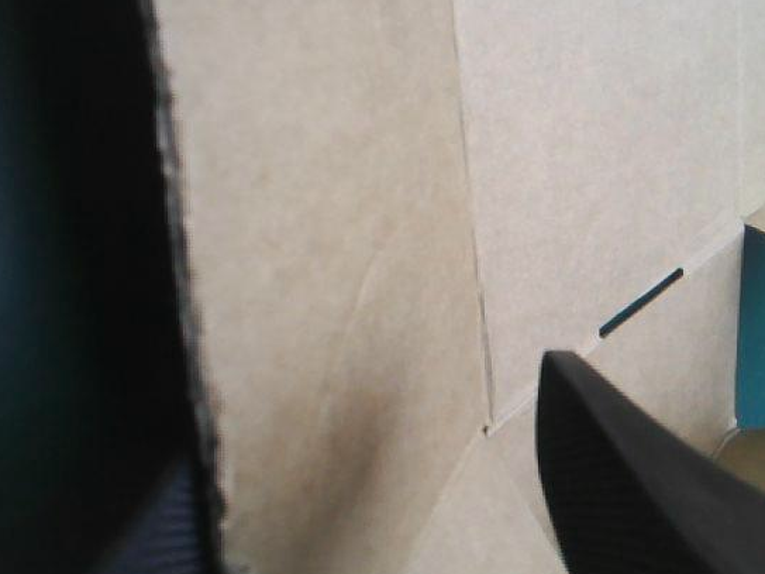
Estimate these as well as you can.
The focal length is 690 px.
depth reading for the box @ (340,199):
4 in
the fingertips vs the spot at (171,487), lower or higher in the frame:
higher
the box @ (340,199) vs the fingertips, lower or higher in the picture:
higher
